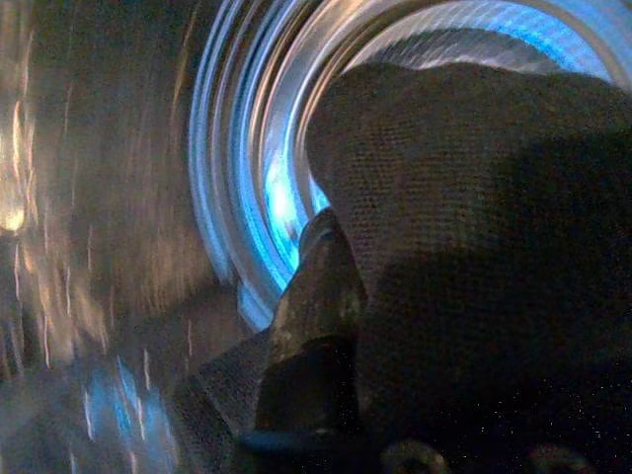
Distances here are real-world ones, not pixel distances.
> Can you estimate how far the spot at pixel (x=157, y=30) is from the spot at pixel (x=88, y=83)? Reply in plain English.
Estimated: 9.2 cm.
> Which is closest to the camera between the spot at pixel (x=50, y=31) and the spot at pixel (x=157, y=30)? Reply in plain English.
Closer: the spot at pixel (x=50, y=31)
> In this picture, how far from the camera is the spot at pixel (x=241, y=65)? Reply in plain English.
Estimated at 46.8 cm.
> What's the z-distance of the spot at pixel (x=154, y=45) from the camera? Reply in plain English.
Around 42.1 cm.
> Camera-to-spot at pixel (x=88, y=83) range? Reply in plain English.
38.3 cm from the camera.
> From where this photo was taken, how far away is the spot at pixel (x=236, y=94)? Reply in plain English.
The spot at pixel (x=236, y=94) sits about 48.2 cm away.
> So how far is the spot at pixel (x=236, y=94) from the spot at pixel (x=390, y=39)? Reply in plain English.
That's roughly 19.1 cm.
